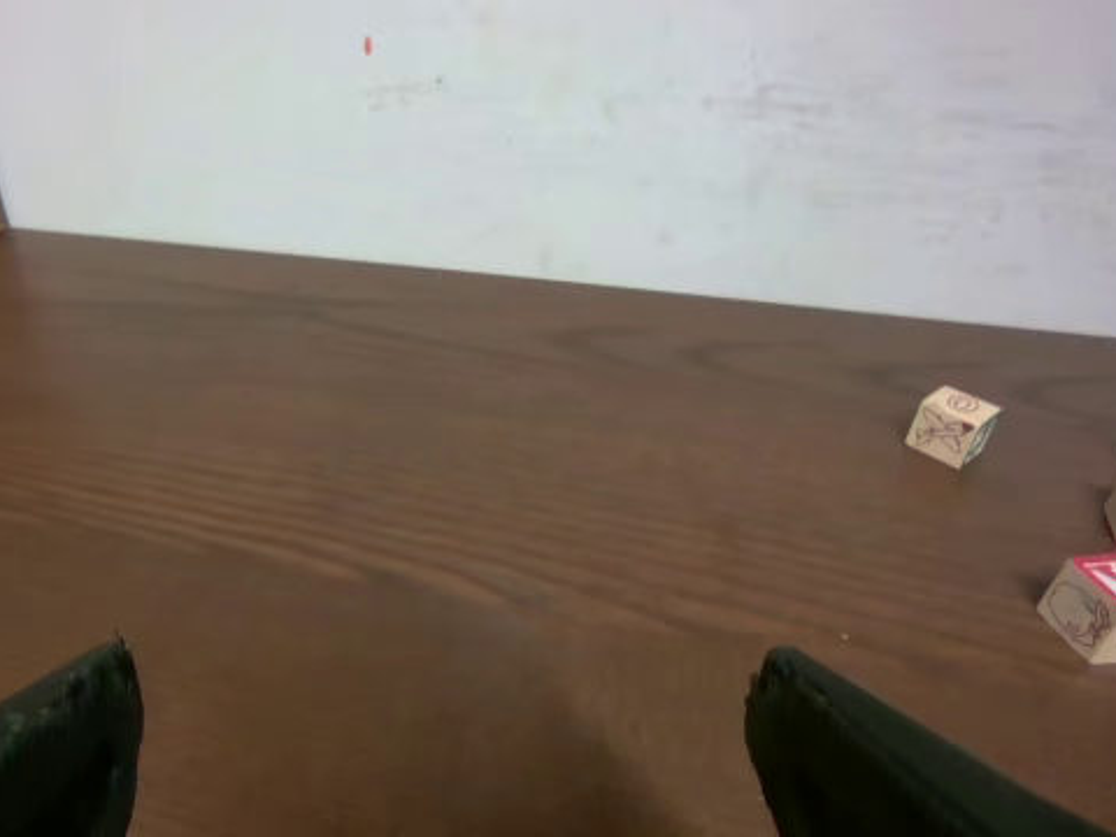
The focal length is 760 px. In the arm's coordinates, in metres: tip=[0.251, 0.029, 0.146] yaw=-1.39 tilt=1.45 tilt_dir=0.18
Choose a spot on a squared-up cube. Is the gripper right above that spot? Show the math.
Squared-up cube: at (1110, 605)
Where the gripper would land: below the image
Gap right in the image ≈ 0.256 m
Gap up in the image ≈ 0.139 m
Image right, in the arm's axes = (cos(yaw), sin(yaw)) = (cos(-1.39), sin(-1.39)) = (0.180, -0.984)
Image up, in the arm's axes = (-sin(yaw), cos(yaw)) = (0.984, 0.180)
Move = gap right × image right + gap up × image up = 0.256 × (0.180, -0.984) + 0.139 × (0.984, 0.180) = (0.183, -0.227) m
Goal = tip + move = (0.251, 0.029) + (0.183, -0.227) = (0.434, -0.198) m
Length of the move = √(0.183² + (-0.227)²) = 0.292 m
Lined up (within 0.02 m)? 0.292 ≥ 0.02, so no
